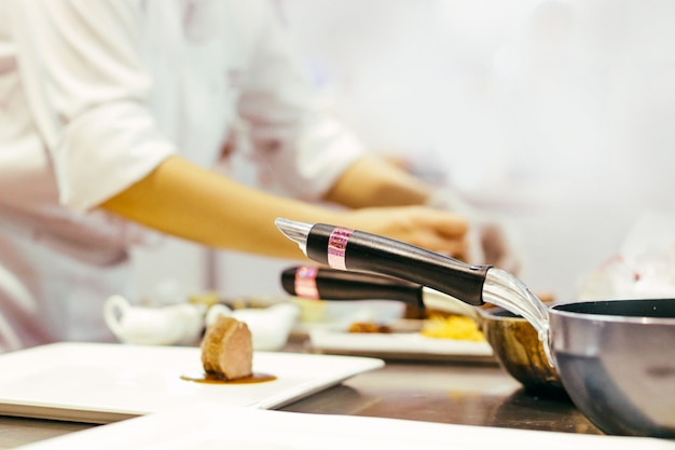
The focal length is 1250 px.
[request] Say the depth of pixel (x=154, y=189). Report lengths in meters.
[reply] about 1.453 m
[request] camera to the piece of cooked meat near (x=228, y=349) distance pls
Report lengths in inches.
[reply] about 41.5 in
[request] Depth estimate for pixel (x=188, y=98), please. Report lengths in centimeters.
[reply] about 171.3 cm
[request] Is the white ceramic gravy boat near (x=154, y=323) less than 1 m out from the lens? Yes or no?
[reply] no
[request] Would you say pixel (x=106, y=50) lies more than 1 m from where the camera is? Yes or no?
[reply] yes
